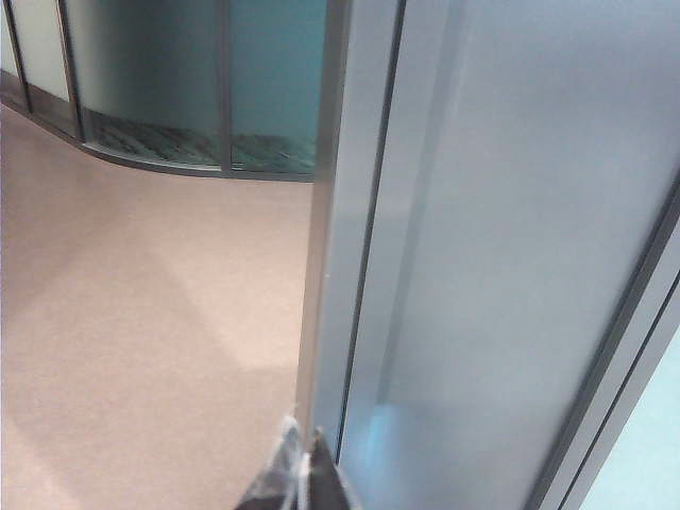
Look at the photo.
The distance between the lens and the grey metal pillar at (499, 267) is 35.6 cm.
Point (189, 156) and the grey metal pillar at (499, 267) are 244.9 cm apart.
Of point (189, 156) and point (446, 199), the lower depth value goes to point (446, 199).
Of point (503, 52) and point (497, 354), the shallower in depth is point (503, 52).
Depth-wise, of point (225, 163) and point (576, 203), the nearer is point (576, 203).
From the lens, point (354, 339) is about 35.7 cm away.
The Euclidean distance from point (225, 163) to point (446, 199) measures 241.6 cm.
